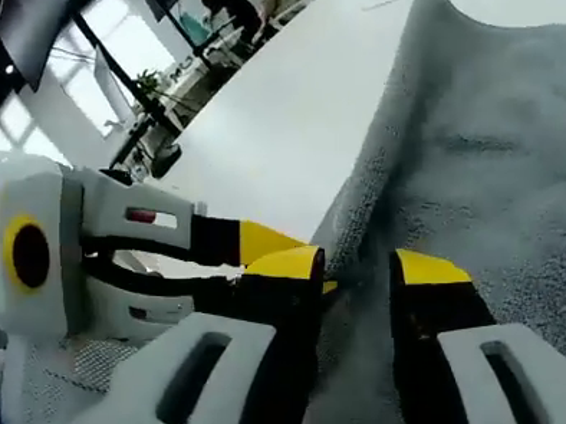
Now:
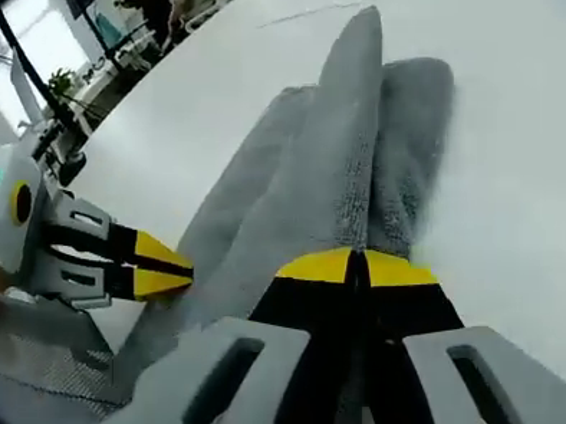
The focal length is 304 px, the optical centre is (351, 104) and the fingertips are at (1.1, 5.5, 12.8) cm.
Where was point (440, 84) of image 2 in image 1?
out of view
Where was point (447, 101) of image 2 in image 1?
out of view
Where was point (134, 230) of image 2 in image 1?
[234, 221]
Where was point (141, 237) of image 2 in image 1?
[246, 230]
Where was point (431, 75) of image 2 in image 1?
out of view
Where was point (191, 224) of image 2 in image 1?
[327, 215]
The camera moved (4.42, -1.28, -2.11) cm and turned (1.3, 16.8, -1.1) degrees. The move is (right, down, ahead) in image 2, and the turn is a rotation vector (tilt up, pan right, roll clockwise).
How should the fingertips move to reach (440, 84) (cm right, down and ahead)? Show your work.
Match in image 1: out of view, so can't triangulate
Estimated depth ~ 23.3 cm
Right of the camera ~ 7.1 cm
Down from the camera ~ -1.6 cm
From the fingertips = (right, down, depth) - fingertips = (7.1, -1.6, 23.3) - (1.1, 5.5, 12.8) = (6.0, -7.1, 10.5) cm
Between the fingers? no
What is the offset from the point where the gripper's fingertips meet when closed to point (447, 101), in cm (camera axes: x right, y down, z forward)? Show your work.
Match in image 1: out of view, so can't triangulate
Estimated depth ~ 22.4 cm
Right of the camera ~ 7.4 cm
Down from the camera ~ -0.2 cm
From the fingertips = (right, down, depth) - fingertips = (7.4, -0.2, 22.4) - (1.1, 5.5, 12.8) = (6.3, -5.7, 9.6) cm
Between the fingers? no
